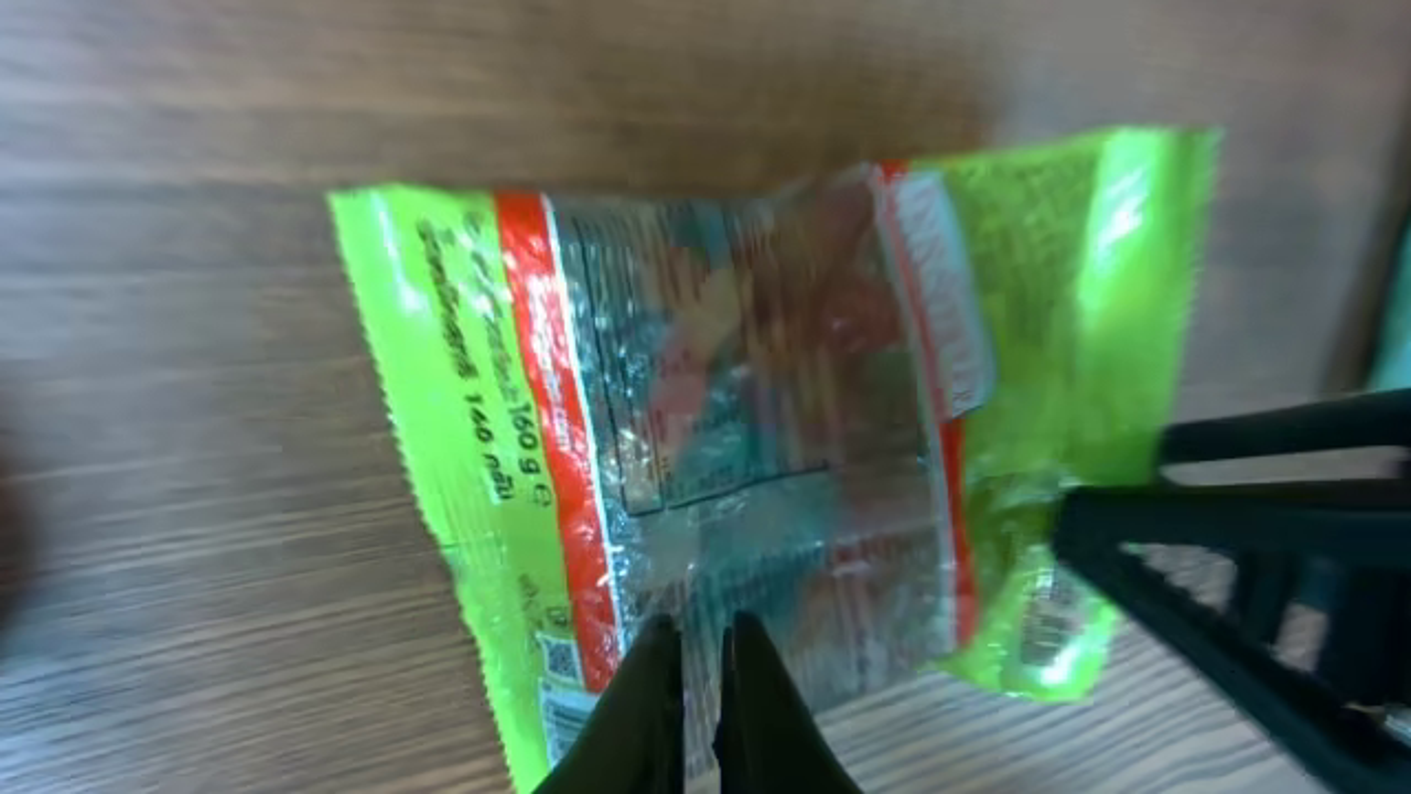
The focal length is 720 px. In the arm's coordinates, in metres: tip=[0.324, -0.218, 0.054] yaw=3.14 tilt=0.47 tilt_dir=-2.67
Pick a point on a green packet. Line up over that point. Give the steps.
Green packet: at (757, 404)
Spot straight below the gripper: (604, 524)
Gap right in the picture ~ 0.031 m
Gap up in the picture ~ 0.021 m
Picture right, in the arm's axes = (cos(yaw), sin(yaw)) = (cos(3.14), sin(3.14)) = (-1.000, 0.002)
Picture up, in the arm's axes = (-sin(yaw), cos(yaw)) = (-0.002, -1.000)
Move = gap right * picture right + gap up * picture up = 0.031 * (-1.000, 0.002) + 0.021 * (-0.002, -1.000) = (-0.031, -0.021) m
Goal = tip + move = (0.324, -0.218) + (-0.031, -0.021) = (0.293, -0.239) m
Distance to move = sqrt((-0.031)**2 + (-0.021)**2) = 0.037 m
Lined up already (within 0.02 m)? 0.037 >= 0.02, so no
